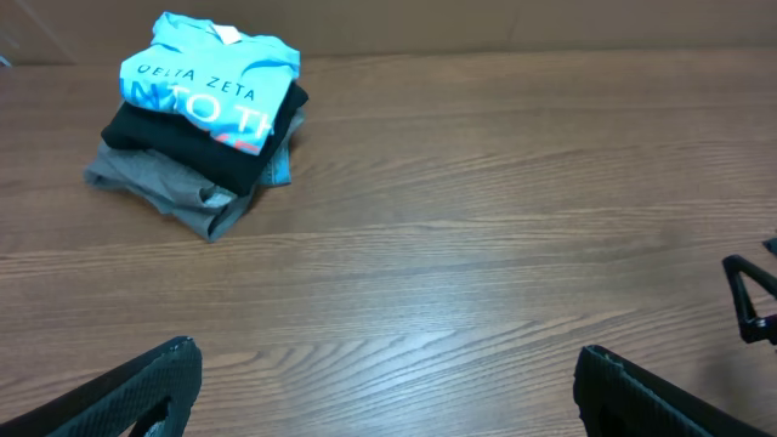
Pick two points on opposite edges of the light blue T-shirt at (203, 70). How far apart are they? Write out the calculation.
Actual size: about 18.5 cm
Opposite edges: (149, 47), (279, 103)
Apparent size = sqrt((279 - 149)^2 + (103 - 47)^2) = 142 px
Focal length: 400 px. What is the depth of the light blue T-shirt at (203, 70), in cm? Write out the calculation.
Depth = focal length * actual size / apparent size = 400 * 18.5 / 142 = 52.1 cm
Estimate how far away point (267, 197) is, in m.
0.594
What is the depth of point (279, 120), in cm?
53.6
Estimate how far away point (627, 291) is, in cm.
56.1
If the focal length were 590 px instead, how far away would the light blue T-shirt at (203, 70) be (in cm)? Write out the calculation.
Depth = focal length * actual size / apparent size = 590 * 18.5 / 142 = 76.9 cm
